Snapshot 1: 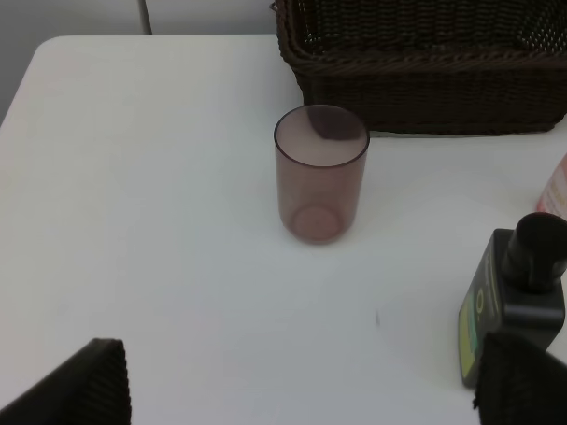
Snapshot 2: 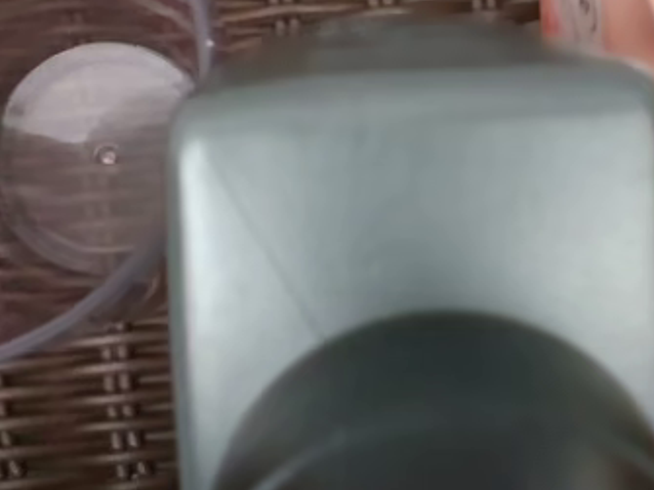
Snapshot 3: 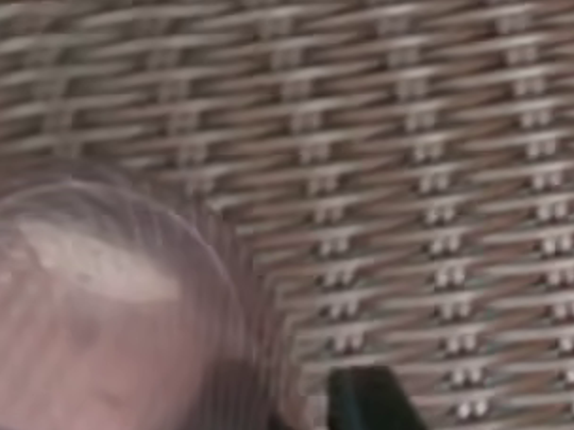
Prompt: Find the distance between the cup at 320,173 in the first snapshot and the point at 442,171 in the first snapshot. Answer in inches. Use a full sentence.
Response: The direct distance between the cup at 320,173 in the first snapshot and the point at 442,171 in the first snapshot works out to 6.7 inches.

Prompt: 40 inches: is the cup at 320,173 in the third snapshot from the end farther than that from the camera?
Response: no

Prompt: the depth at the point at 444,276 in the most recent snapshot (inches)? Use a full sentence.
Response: The range from the camera to the point at 444,276 in the most recent snapshot is 8.3 inches.

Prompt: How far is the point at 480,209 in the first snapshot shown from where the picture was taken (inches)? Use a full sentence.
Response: The point at 480,209 in the first snapshot shown lies at roughly 19.2 inches from the camera.

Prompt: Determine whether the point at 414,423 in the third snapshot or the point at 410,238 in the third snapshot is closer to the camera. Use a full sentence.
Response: Comparing the point at 414,423 in the third snapshot with the point at 410,238 in the third snapshot, the nearer to the camera is the point at 414,423 in the third snapshot.

